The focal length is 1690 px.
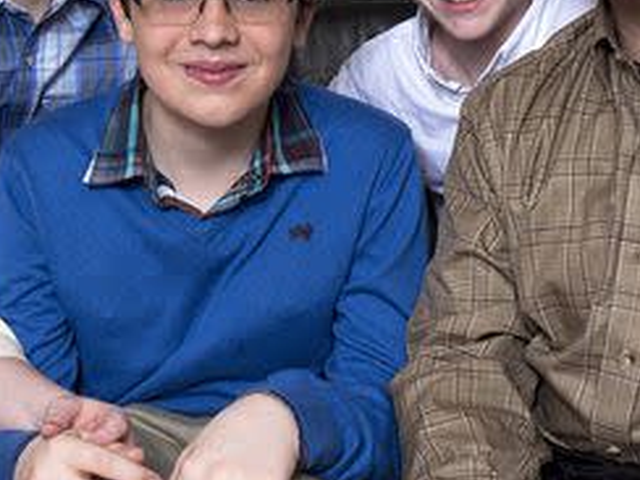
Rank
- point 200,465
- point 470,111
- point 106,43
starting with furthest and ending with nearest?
1. point 106,43
2. point 470,111
3. point 200,465

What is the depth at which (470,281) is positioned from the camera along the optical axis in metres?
1.91

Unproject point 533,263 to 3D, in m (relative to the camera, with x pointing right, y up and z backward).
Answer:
(0.24, -0.03, -1.89)

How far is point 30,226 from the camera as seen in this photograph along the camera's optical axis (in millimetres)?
1966

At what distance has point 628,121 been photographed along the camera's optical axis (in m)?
1.87

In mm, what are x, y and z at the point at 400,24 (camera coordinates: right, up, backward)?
(118, 318, -2504)

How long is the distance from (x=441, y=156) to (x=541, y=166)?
1.39 feet

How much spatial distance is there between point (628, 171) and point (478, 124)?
8.2 inches

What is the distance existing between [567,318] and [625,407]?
13 cm

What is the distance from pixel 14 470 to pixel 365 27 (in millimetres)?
1139

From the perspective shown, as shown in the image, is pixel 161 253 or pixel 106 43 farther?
pixel 106 43

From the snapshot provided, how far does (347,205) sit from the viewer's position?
1.95 meters

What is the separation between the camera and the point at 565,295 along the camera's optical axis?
1874mm

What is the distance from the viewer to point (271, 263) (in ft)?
6.30

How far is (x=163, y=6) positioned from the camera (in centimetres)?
187

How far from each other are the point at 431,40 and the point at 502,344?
0.64 metres

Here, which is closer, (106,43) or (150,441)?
(150,441)

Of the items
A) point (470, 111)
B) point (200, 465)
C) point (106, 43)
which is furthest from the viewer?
point (106, 43)

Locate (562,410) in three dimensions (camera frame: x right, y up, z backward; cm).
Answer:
(27, -19, -190)

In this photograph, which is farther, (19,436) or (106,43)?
(106,43)

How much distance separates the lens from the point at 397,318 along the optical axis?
1949mm

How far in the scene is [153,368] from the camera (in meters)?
1.95

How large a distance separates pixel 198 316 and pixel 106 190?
0.18 metres
